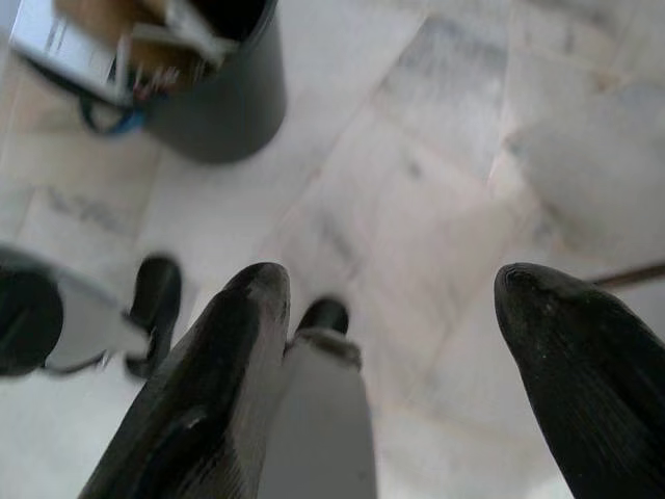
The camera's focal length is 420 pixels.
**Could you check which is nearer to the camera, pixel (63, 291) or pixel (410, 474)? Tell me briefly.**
pixel (63, 291)

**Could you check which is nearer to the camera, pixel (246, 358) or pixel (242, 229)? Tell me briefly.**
pixel (246, 358)

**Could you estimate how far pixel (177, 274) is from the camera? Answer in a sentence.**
It's 649 millimetres away.

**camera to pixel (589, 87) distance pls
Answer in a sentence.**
Pixel (589, 87) sits about 672 millimetres away.

